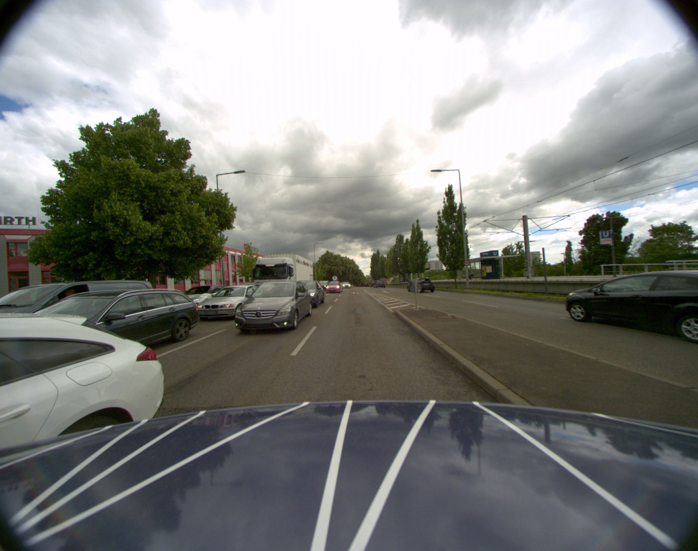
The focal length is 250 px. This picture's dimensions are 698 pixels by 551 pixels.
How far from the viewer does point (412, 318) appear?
28.8ft

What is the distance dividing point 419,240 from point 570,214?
16.3 m

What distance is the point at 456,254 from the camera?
24104 millimetres

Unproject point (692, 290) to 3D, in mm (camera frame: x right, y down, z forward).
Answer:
(7196, 258, 5154)

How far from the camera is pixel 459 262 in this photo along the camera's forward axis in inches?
949

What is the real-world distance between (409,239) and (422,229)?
5.61 m

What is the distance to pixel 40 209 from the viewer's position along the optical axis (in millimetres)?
13441

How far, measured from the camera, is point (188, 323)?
6982mm

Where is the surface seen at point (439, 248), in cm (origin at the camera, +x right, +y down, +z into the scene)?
(931, -309, 2558)

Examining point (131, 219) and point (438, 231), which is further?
point (438, 231)

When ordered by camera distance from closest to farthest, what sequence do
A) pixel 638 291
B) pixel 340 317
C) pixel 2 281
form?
pixel 638 291 → pixel 340 317 → pixel 2 281

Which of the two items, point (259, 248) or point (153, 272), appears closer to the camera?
point (153, 272)

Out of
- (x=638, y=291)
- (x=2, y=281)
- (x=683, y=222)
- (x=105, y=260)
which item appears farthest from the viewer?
(x=683, y=222)

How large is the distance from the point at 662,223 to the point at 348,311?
266 ft

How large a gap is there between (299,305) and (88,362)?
21.0 feet

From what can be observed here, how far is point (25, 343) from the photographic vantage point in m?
1.73

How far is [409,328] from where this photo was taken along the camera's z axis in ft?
24.2

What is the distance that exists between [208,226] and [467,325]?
46.7ft

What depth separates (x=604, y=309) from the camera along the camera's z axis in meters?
6.74

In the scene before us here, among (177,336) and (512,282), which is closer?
(177,336)

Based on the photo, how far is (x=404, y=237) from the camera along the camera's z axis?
154ft

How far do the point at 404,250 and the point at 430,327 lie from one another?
34.7 metres

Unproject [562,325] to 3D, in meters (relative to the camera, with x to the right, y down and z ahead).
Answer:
(6.47, 1.45, 7.47)
